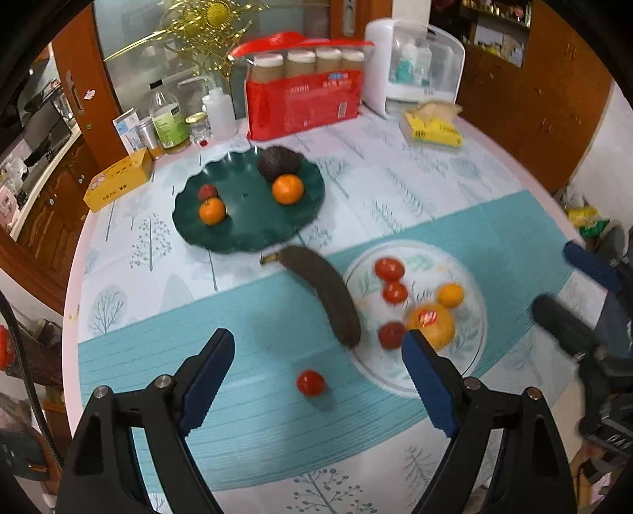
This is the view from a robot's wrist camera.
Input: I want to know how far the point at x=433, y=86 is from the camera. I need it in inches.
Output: 17.6 inches.
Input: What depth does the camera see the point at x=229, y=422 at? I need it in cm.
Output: 20.6 centimeters.
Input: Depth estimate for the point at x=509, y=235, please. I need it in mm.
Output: 336 millimeters.
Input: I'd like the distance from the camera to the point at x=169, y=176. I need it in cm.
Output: 42.6 centimeters.
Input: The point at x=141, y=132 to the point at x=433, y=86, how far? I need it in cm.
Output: 74.0 centimeters.
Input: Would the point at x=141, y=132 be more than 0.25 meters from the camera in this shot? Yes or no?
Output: Yes.
